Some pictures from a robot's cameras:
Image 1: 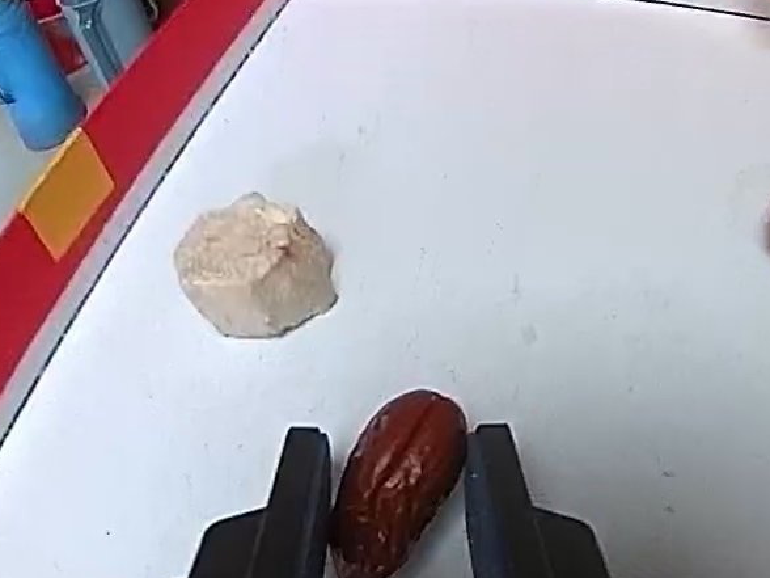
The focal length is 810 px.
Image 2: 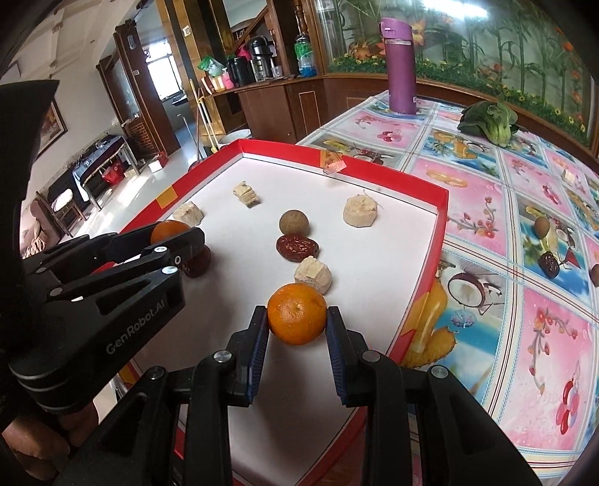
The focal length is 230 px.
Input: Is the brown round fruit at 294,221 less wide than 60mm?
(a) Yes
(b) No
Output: a
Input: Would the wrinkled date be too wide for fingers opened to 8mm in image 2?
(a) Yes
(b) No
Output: a
